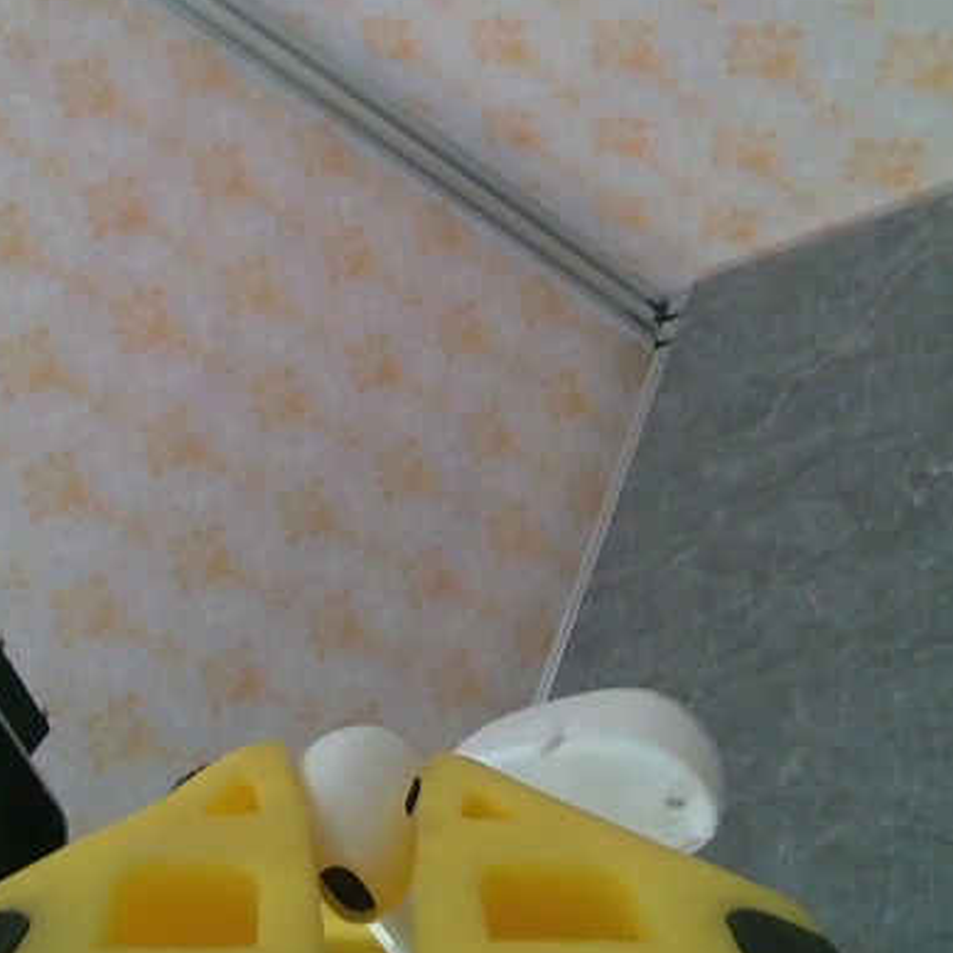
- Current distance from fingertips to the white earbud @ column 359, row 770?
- 0.4 in
